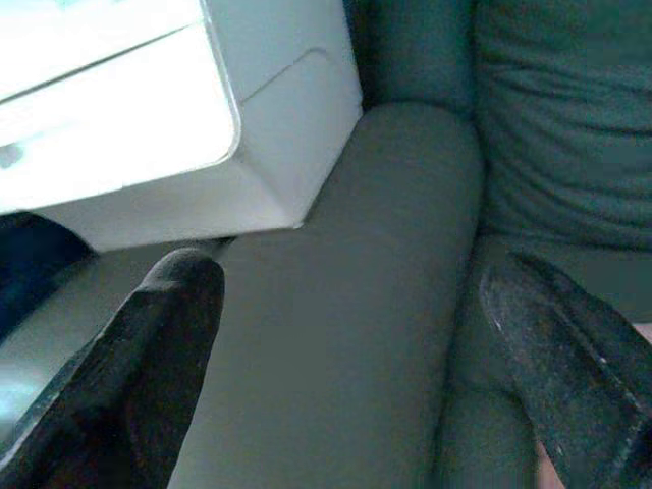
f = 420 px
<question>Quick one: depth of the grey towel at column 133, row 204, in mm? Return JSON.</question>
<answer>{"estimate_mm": null}</answer>
<question>Which sits in front relative to the camera, pixel column 342, row 289 or pixel column 147, row 122? Return JSON.</question>
<answer>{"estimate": "pixel column 147, row 122"}</answer>
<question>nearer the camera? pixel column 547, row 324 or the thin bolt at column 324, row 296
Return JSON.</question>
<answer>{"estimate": null}</answer>
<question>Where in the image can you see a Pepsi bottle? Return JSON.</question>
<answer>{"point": null}</answer>
<question>Report the point-to-point distance between the armrest at column 357, row 265 and pixel column 634, row 87. (in mm) Return JSON.</question>
<answer>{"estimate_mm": 367}</answer>
